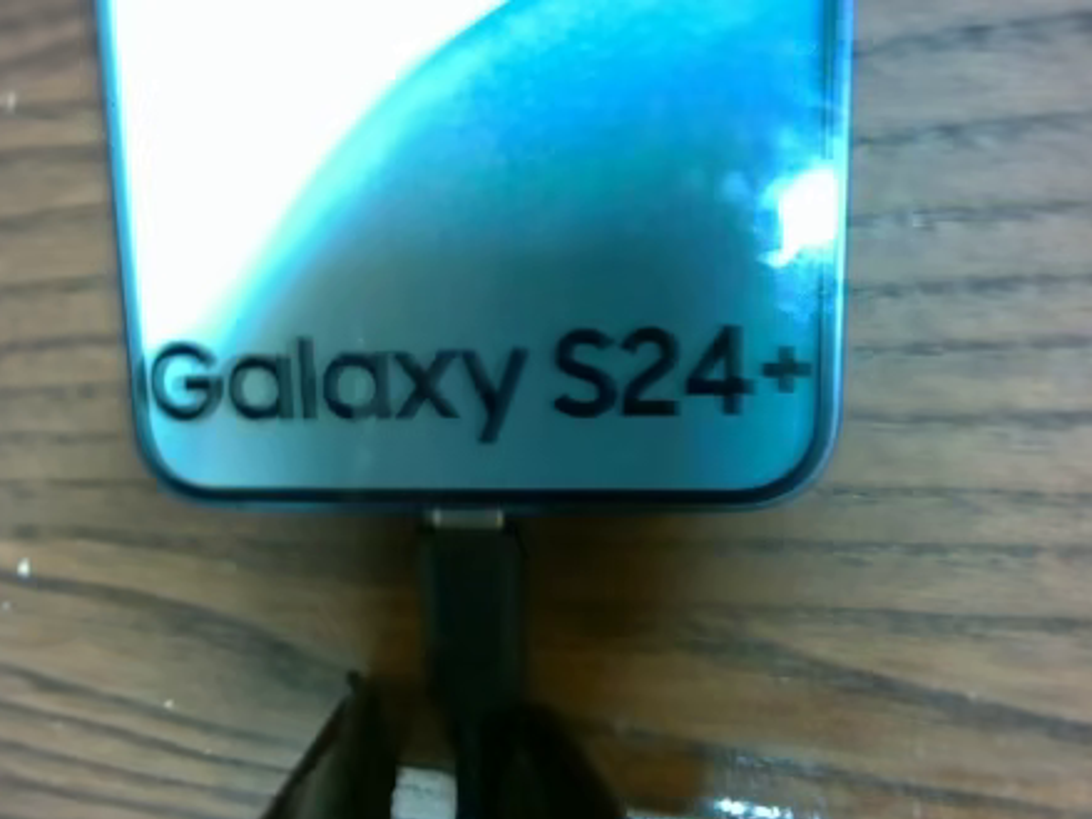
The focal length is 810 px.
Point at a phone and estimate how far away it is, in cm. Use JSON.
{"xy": [483, 202], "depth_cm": 8.2}
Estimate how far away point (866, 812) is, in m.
0.093
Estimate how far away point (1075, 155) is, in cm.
8.0
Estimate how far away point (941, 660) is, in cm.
8.9
